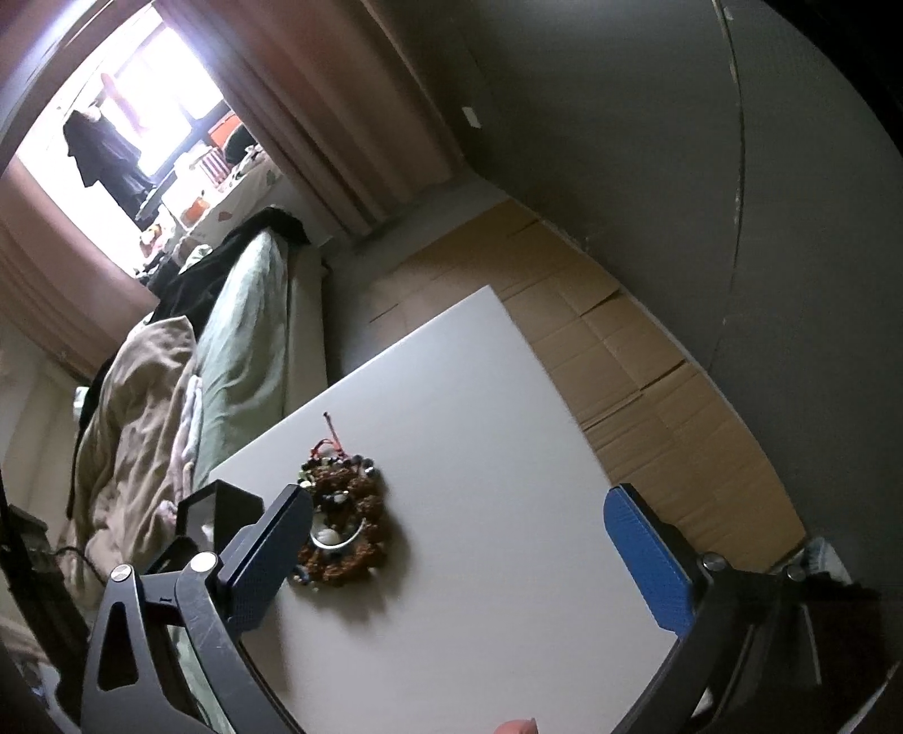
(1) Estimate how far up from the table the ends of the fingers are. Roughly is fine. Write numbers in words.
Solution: Nine centimetres.
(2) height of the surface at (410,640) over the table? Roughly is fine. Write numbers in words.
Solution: Zero centimetres.
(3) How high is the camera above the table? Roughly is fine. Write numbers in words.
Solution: Twenty centimetres.
